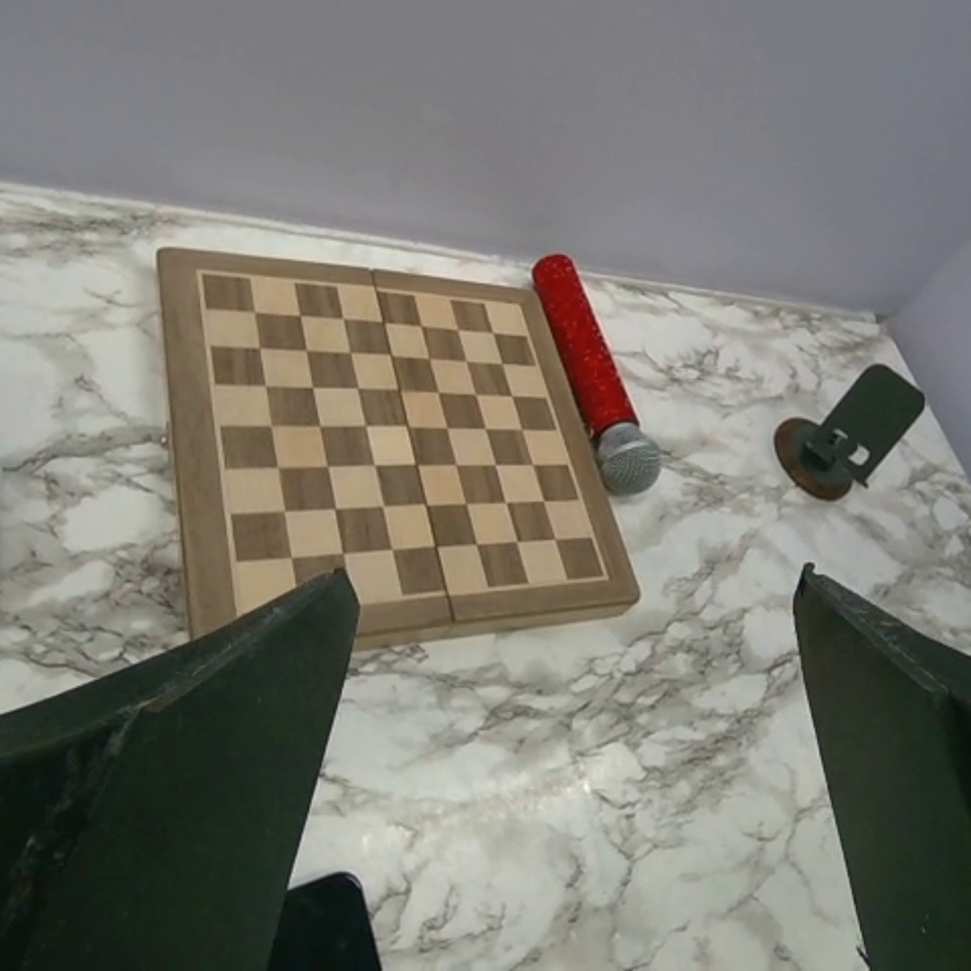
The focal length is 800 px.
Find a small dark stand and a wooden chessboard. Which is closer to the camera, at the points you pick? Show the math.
Small dark stand: pixel (836, 454), depth ≈ 72.5 cm
Wooden chessboard: pixel (379, 425), depth ≈ 53.3 cm
Compare the depths: 53.3 < 72.5
Closer: wooden chessboard
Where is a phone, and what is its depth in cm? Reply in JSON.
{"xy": [324, 929], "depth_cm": 38.7}
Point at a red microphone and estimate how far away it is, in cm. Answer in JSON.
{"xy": [626, 454], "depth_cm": 60.6}
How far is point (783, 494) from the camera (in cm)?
73.9
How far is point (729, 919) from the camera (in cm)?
50.0
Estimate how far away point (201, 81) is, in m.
0.508
